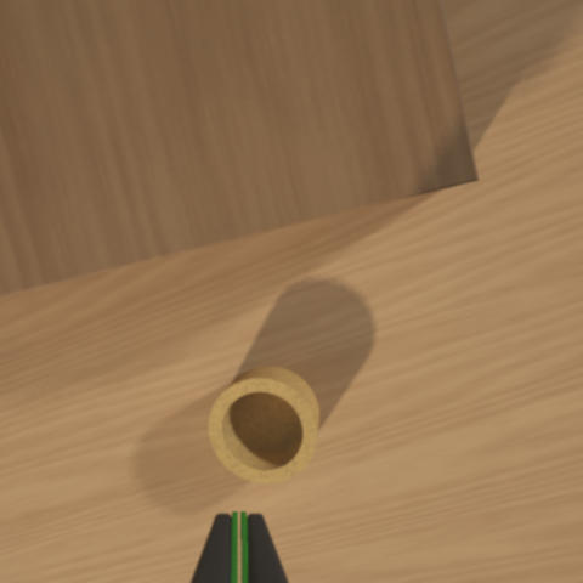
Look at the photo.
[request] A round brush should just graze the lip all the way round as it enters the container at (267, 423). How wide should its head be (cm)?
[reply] approximately 2.3 centimetres
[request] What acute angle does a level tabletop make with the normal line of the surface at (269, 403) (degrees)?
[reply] approximately 90°
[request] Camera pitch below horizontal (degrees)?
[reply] approximately 79°
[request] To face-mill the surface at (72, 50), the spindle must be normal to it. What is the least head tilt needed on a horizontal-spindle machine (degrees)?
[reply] approximately 90°
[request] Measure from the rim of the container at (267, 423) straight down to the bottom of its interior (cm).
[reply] approximately 1.1 centimetres
